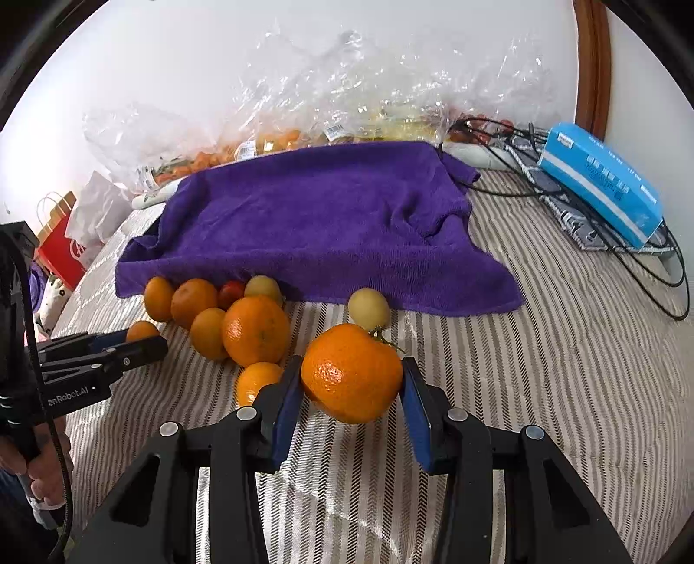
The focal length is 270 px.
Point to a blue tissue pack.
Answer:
[603,182]

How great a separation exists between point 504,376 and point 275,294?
151 mm

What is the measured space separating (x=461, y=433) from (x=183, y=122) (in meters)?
0.573

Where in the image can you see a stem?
(379, 336)

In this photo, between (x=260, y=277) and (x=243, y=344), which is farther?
(x=260, y=277)

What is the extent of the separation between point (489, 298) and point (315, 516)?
0.161 m

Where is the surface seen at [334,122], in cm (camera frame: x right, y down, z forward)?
(-2.5, -24.9, 32.5)

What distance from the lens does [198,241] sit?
259 mm

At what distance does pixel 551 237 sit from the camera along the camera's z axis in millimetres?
196

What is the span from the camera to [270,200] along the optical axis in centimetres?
28.7

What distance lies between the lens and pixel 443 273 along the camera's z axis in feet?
0.492

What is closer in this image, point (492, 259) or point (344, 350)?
point (344, 350)

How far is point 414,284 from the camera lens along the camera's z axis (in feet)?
0.522

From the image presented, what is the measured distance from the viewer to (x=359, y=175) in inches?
11.40

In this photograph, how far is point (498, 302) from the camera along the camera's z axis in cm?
15.6

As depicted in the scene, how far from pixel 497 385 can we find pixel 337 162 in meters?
0.292

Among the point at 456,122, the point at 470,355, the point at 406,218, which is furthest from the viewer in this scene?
the point at 456,122

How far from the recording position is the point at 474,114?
0.285 metres

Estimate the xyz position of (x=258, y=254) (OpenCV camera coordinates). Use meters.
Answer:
(-0.063, -0.028, 0.170)
